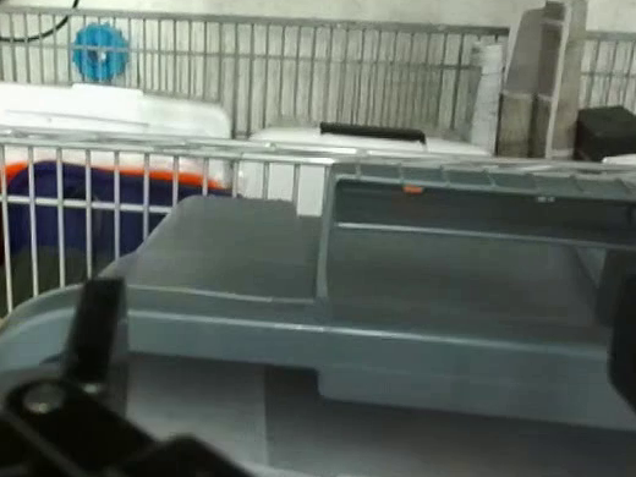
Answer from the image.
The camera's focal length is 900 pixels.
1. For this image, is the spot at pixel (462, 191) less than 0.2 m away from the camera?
Nope
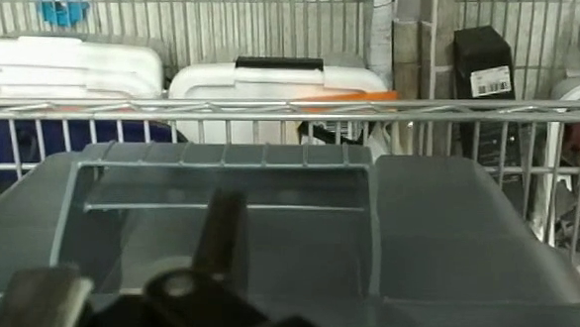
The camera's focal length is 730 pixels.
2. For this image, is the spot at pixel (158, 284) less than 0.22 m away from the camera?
Yep
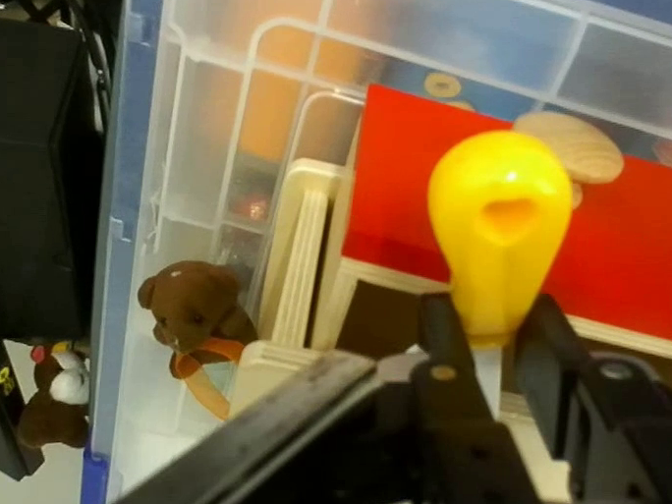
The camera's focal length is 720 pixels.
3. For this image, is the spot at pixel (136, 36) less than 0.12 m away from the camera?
Nope
